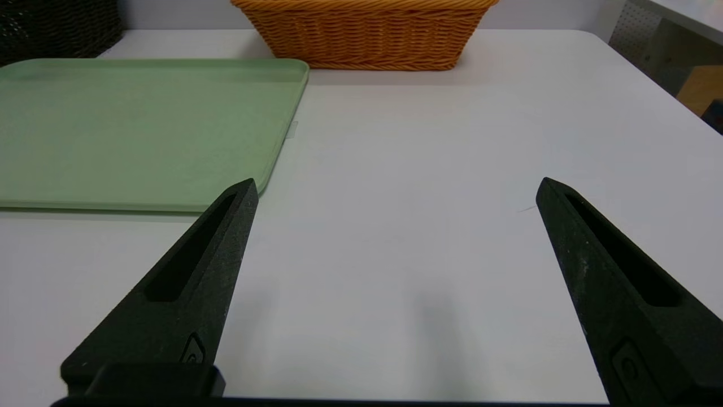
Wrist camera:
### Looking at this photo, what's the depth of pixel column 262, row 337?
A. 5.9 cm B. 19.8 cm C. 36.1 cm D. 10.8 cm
B

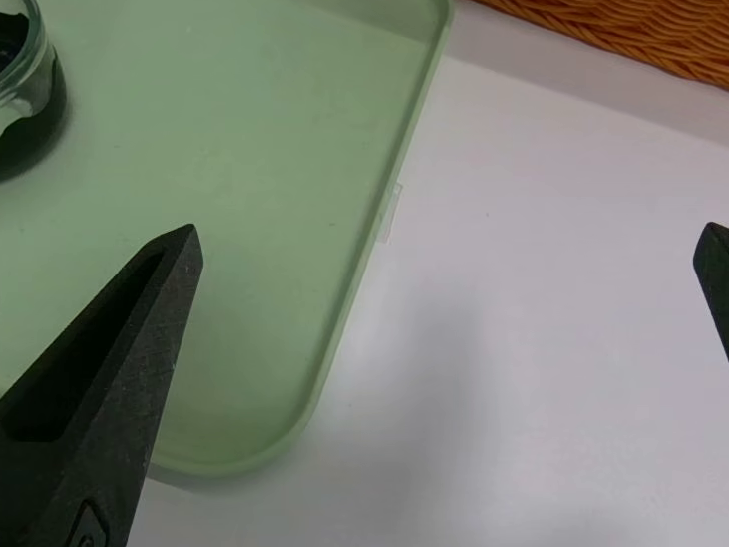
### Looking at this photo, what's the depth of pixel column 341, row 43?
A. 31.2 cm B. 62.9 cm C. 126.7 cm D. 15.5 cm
A

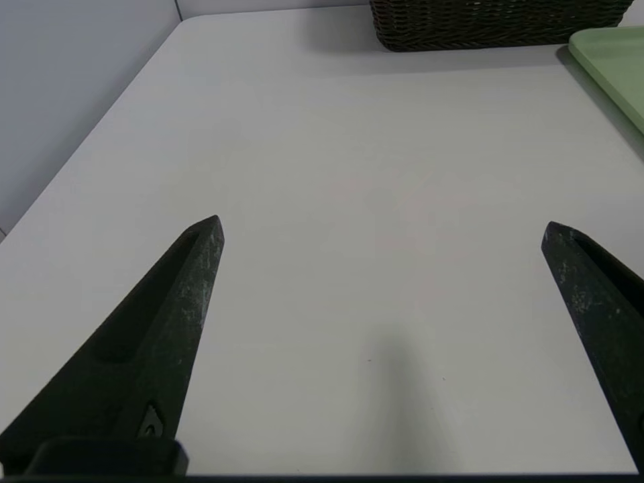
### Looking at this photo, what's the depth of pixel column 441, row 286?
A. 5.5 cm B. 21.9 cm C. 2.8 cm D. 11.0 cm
B

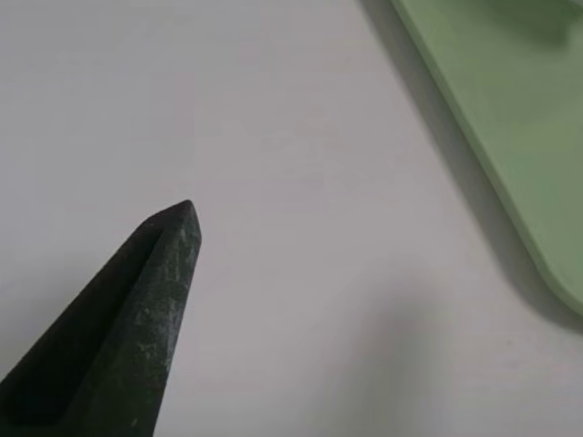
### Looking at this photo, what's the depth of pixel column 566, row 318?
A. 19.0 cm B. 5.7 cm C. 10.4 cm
A

